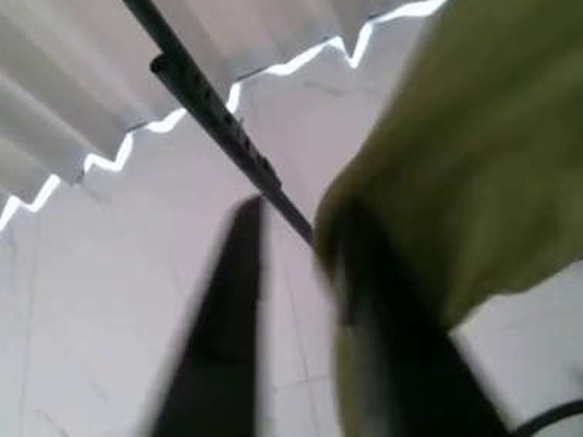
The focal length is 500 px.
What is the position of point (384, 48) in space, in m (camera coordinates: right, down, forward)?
(0.249, -0.460, 1.366)

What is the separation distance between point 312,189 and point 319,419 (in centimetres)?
53.5

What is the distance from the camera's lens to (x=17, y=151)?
1395mm

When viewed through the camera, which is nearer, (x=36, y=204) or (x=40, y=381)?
(x=40, y=381)

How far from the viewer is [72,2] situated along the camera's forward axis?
1109mm

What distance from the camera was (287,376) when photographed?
1.081 meters

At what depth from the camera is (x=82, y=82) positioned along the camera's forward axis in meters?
1.337

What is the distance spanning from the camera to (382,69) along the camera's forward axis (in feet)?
4.397

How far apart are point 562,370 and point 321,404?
452 millimetres

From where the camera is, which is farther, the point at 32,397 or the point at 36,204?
the point at 36,204

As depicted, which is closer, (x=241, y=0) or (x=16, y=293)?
(x=241, y=0)

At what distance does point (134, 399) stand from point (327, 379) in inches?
19.02

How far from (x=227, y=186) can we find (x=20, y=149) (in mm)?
622

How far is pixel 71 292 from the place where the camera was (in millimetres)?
1390

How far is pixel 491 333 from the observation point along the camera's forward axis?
0.992 metres

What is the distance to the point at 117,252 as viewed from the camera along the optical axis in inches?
54.80

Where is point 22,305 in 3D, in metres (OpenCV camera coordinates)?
(-0.803, 0.261, 1.433)

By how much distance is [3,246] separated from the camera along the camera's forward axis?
1576mm

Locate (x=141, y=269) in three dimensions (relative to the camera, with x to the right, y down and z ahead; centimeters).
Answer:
(-40.7, 13.7, 133.7)

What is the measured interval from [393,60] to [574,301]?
72.9 cm

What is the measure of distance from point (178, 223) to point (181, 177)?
149 mm
